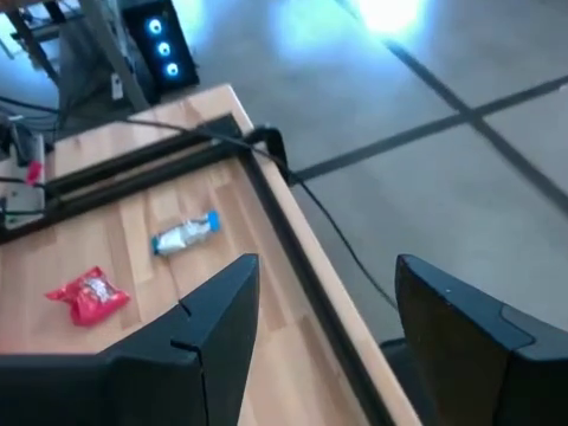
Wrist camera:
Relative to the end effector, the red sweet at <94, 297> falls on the left.
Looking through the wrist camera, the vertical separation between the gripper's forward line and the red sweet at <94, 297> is 8 inches down.
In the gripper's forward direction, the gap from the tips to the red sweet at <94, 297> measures 11 inches.
